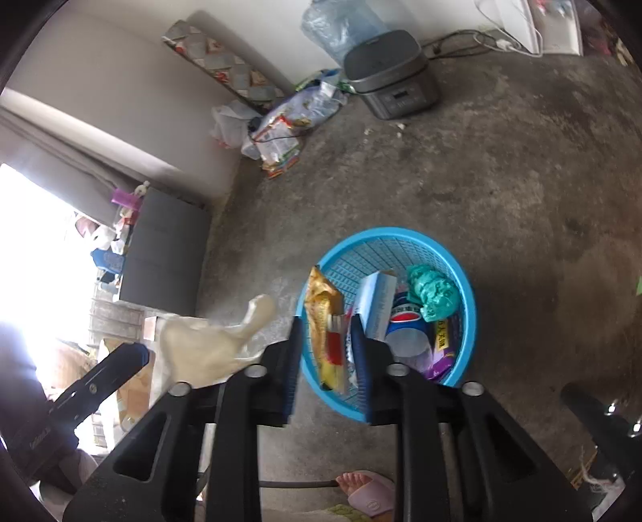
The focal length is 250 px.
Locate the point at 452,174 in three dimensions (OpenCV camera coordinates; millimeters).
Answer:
(285, -208, 490)

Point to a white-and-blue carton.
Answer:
(377, 301)

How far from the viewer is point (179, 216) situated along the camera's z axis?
41.55 inches

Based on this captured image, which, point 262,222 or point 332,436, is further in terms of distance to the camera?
point 262,222

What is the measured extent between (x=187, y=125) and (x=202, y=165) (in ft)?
0.781

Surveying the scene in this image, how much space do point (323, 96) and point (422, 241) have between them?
2.598 feet

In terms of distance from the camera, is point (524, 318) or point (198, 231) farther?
point (198, 231)

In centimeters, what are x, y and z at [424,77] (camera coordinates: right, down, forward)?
(24.9, -48.5, 46.8)

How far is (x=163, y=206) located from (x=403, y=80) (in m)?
1.129

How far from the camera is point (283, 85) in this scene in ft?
3.452

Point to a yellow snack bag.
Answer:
(325, 317)

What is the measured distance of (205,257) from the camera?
1.114 metres

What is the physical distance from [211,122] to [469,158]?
119.1 centimetres

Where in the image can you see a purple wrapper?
(441, 345)

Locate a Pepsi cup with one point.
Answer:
(405, 325)

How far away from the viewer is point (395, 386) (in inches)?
2.81

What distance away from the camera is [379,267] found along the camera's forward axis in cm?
38.8

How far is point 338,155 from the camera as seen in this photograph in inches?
28.91

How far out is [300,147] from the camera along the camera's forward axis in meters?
0.880

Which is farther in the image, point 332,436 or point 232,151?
point 232,151

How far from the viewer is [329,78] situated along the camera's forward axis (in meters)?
0.752
